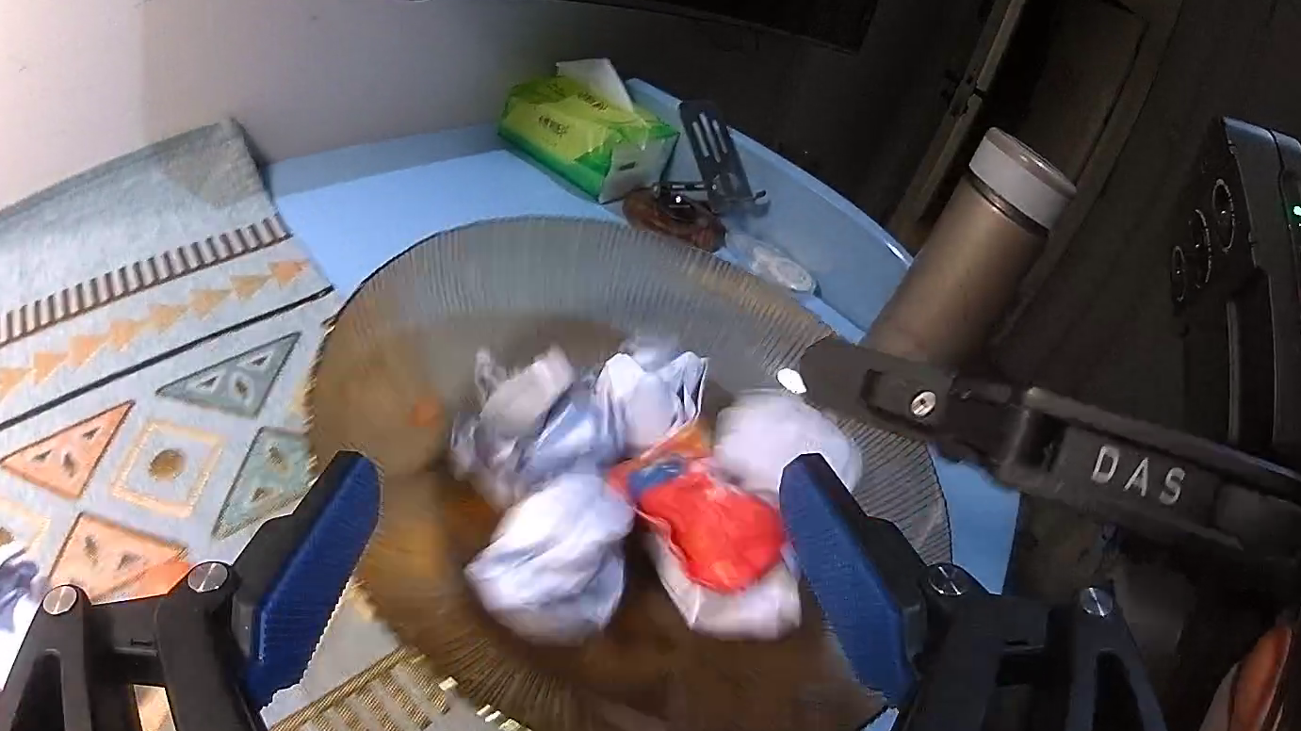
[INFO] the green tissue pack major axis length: 155 mm
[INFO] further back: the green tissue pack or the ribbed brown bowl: the green tissue pack
